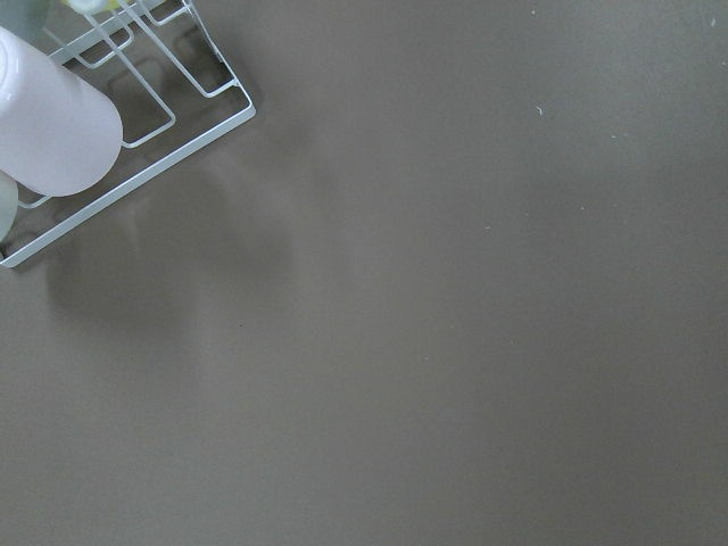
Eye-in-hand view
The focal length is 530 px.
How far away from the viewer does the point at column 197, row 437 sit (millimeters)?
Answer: About 387 millimeters.
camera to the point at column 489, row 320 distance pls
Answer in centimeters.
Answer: About 39.4 centimeters.
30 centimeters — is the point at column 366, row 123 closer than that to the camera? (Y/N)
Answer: N.
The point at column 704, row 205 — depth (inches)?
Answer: About 15.9 inches.
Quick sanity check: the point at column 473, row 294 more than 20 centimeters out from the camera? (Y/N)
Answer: Y.
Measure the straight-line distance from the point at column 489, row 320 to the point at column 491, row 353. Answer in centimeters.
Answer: About 2.4 centimeters.
